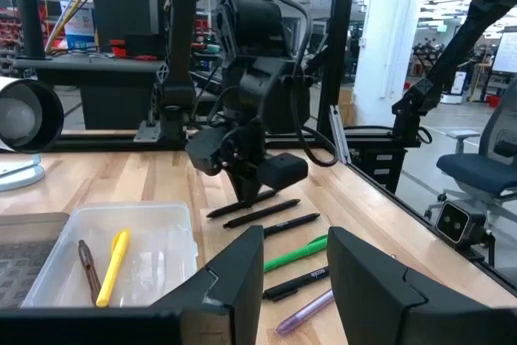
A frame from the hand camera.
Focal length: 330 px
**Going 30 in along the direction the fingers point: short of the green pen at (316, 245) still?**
nope

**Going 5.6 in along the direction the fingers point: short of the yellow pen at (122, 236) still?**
yep

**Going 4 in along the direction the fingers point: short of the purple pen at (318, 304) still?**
yep

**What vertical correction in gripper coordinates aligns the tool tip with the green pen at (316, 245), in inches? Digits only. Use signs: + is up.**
-6.4

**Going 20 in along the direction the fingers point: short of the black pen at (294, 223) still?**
nope

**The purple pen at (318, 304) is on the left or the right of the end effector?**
right

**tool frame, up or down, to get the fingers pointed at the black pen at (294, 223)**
down

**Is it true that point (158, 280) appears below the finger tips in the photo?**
yep

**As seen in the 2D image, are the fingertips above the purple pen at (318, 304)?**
yep

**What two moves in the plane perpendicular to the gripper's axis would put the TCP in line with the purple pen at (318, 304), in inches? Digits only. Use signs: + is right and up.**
(+1.6, -6.7)

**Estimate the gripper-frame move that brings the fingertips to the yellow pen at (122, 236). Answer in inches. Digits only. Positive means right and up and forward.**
(-7.2, -5.3, +9.5)

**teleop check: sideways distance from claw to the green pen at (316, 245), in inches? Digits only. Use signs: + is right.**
+2.1

